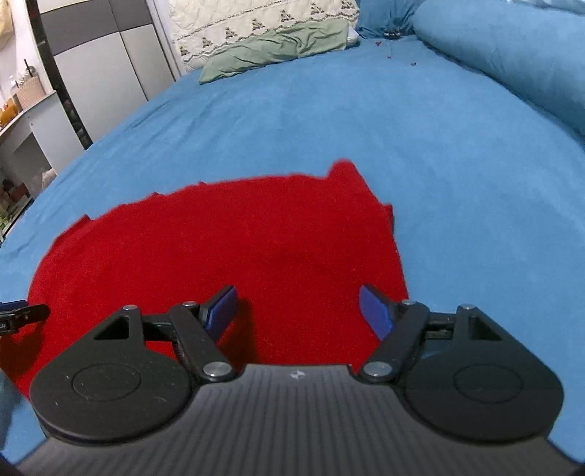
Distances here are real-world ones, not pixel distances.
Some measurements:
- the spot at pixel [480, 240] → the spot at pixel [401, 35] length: 111 centimeters.
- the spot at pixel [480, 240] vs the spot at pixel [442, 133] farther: The spot at pixel [442, 133].
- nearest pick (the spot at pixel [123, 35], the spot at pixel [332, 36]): The spot at pixel [332, 36].
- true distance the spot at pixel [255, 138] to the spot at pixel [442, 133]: 25 centimeters.
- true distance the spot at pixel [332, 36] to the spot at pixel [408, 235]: 94 centimeters.
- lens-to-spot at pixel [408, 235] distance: 18 centimeters.
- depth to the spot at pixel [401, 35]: 85 centimeters.
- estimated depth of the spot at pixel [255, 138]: 37 centimeters.
